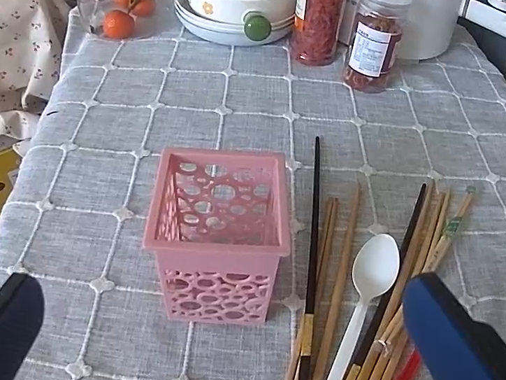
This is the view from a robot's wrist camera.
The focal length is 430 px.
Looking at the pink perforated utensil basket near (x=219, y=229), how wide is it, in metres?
Approximately 0.076m.
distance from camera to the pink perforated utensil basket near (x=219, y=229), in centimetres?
31.1cm or so.
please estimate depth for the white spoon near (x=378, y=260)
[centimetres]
30.8cm or so.
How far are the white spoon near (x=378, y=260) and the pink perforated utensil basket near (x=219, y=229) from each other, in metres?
0.125m or so.
